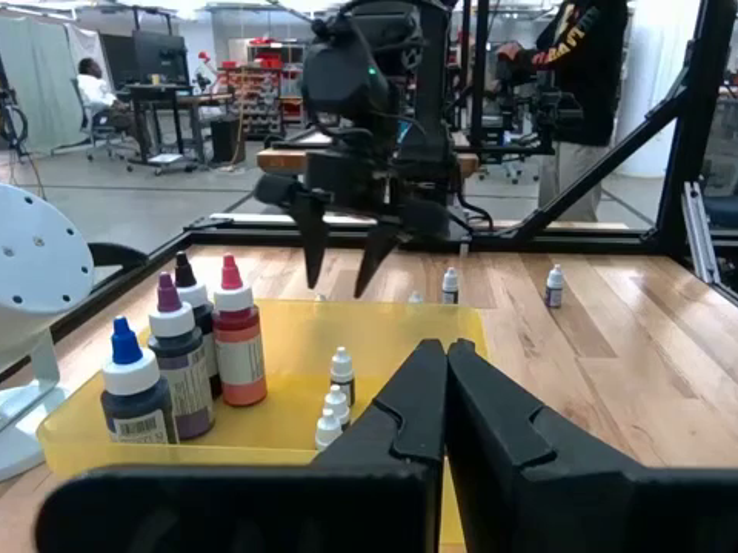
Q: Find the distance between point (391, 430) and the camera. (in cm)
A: Point (391, 430) sits 6.5 cm from the camera.
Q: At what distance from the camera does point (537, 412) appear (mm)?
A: The depth of point (537, 412) is 69 mm.
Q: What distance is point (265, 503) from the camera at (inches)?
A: The distance from the camera to point (265, 503) is 1.4 in.
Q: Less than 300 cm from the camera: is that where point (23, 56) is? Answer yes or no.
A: No.
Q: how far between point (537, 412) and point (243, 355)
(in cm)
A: A string stretched from point (537, 412) to point (243, 355) would measure 33.5 cm.
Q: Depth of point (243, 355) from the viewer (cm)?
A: From the lens, point (243, 355) is about 38.0 cm away.
